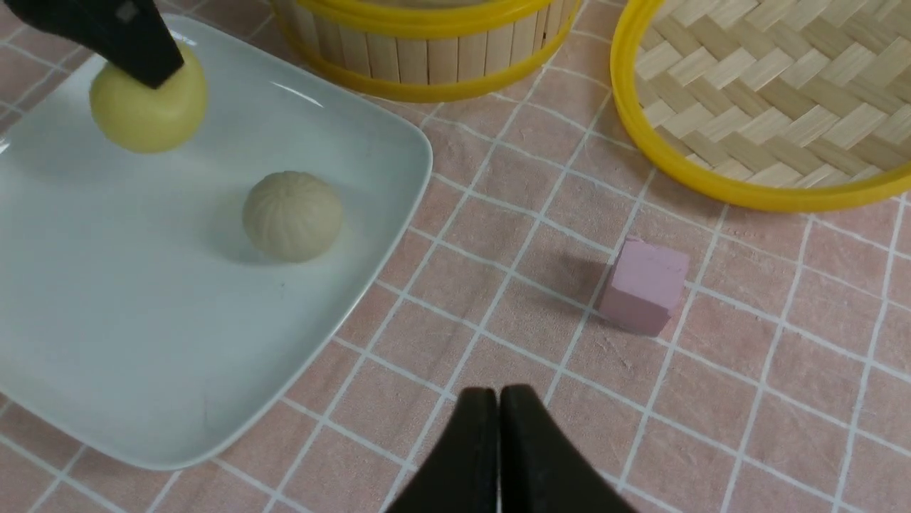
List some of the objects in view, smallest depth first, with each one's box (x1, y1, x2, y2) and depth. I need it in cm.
pink cube: [599, 237, 690, 336]; 32.7 cm
beige round object: [242, 171, 343, 263]; 33.9 cm
white tray: [0, 16, 432, 470]; 35.0 cm
bamboo steamer basket: [271, 0, 581, 103]; 39.6 cm
bamboo steamer basket: [611, 0, 911, 212]; 40.9 cm

